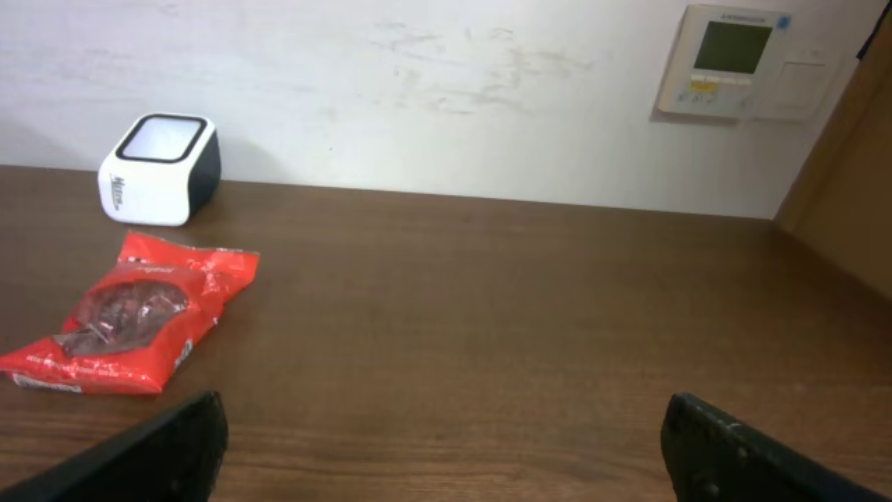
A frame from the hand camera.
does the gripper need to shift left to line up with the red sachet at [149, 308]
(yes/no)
Yes.
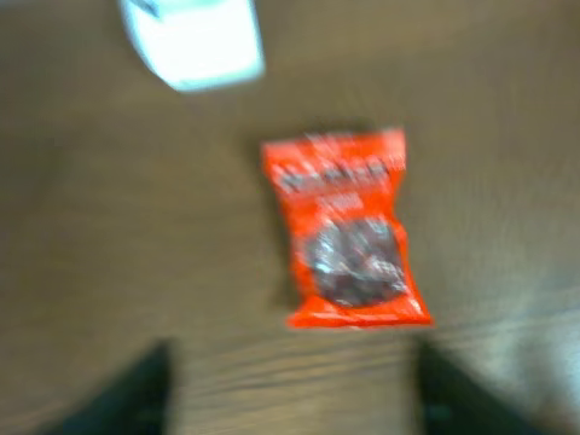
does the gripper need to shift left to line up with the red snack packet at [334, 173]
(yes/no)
No.
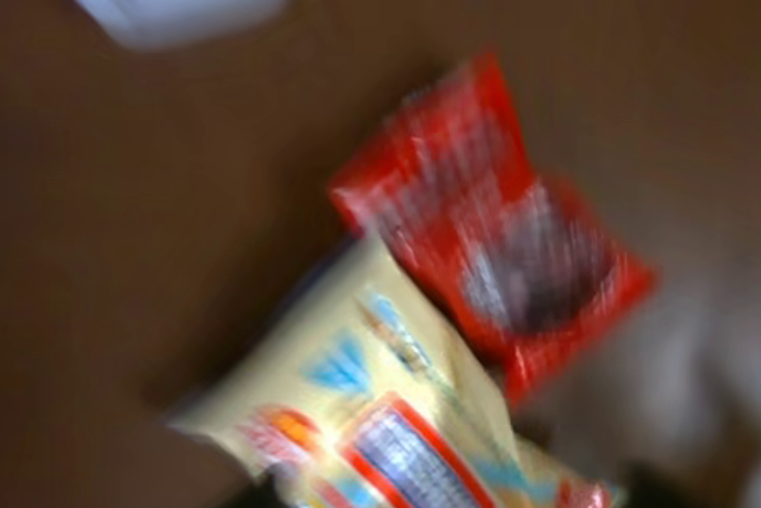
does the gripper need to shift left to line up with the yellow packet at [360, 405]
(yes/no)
Yes.
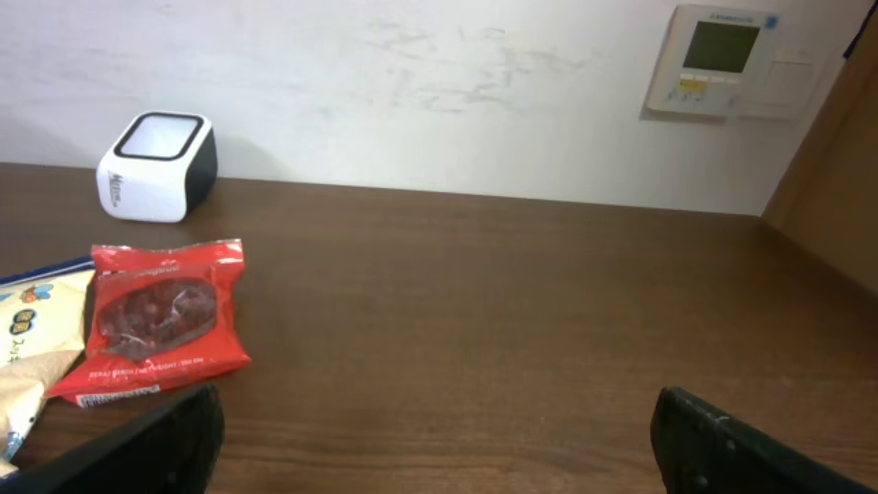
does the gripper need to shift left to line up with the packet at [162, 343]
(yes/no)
Yes.
